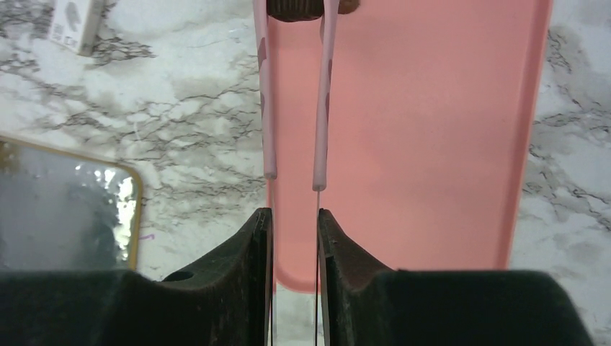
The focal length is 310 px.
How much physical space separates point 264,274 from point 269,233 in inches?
0.61

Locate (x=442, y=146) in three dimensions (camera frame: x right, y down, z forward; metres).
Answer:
(0.119, -0.025, 0.274)

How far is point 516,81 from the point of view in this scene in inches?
10.07

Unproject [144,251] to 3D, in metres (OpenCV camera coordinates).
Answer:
(-0.175, 0.082, 0.335)

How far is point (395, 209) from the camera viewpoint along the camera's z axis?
290mm

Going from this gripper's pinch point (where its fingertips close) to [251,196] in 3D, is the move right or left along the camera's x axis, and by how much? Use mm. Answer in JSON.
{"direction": "left", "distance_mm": 50}

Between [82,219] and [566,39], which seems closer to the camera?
[566,39]

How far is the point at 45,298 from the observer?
3.2 centimetres

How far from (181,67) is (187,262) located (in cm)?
19.7

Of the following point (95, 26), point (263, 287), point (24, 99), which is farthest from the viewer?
point (24, 99)

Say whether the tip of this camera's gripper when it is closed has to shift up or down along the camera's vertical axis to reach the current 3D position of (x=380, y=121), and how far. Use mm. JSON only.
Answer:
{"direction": "up", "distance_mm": 66}

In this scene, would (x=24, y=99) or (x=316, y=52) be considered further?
(x=24, y=99)

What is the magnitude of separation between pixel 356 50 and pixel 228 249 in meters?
0.22

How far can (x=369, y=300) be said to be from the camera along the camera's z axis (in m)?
0.04

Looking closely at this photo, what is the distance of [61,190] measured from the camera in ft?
1.08

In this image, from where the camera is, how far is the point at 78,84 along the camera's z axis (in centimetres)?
30.4

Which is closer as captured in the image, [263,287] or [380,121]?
[263,287]

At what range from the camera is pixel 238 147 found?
29.9 centimetres

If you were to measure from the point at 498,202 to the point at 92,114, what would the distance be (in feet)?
1.30

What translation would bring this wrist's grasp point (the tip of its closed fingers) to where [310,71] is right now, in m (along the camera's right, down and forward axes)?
(0.008, -0.110, 0.124)

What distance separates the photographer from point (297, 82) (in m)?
0.28

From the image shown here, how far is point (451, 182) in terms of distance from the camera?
279 millimetres

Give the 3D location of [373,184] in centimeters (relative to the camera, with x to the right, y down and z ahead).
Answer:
(6.1, 0.8, 28.8)

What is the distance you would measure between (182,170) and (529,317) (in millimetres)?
316

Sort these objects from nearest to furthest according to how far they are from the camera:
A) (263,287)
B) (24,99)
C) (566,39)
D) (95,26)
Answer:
(263,287) < (566,39) < (95,26) < (24,99)

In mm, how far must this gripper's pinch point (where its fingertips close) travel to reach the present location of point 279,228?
163

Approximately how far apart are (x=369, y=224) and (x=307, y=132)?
105mm
